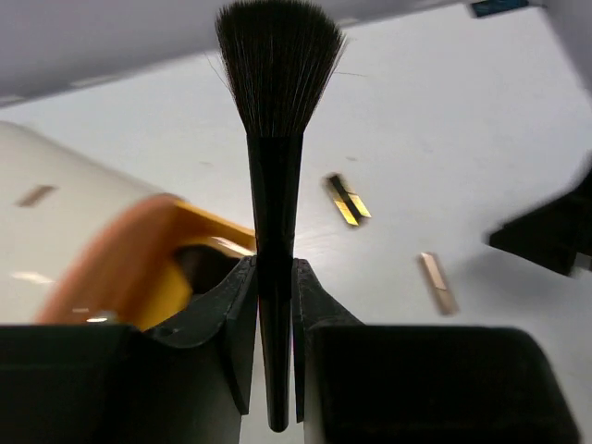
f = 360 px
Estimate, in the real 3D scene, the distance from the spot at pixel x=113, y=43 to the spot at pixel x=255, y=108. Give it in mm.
Roughly 531 mm.
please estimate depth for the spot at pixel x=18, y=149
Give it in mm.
Around 276 mm.
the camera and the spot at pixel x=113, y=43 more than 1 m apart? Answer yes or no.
no
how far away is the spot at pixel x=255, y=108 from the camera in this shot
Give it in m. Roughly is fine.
Somewhere near 0.10 m.
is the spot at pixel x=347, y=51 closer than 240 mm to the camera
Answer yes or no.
no
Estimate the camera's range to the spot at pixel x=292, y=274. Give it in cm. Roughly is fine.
It's roughly 12 cm from the lens.
